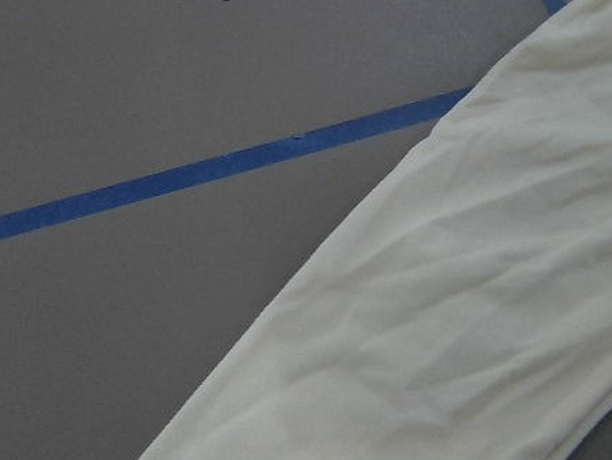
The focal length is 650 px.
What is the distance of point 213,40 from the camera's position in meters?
0.281

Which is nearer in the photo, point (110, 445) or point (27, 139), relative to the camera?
point (110, 445)

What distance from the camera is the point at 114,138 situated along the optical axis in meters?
0.262

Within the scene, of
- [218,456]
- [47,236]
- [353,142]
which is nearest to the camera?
[218,456]

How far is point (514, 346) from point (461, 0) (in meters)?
0.157

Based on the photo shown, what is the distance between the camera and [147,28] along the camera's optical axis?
0.925ft

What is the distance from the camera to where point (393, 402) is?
0.226 m

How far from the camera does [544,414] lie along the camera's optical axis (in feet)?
0.748

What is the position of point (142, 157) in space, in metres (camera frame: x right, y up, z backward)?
(-0.067, 0.029, -0.259)

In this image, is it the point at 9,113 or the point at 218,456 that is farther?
the point at 9,113

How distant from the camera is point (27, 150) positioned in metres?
0.258

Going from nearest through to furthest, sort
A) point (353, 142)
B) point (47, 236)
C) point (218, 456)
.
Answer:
point (218, 456) < point (47, 236) < point (353, 142)

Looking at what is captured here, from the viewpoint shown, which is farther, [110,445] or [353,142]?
[353,142]

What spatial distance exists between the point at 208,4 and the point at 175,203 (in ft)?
0.321

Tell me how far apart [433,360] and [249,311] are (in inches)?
2.70

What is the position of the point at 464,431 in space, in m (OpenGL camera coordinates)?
(0.054, -0.069, -0.224)

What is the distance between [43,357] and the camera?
0.750 ft

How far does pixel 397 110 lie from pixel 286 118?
0.047 m

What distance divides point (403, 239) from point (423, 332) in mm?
36

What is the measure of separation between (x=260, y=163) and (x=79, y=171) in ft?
0.238

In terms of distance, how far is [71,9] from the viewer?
0.284 meters

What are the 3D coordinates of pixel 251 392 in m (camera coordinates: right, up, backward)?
(-0.019, -0.057, -0.226)

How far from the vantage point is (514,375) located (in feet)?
0.762
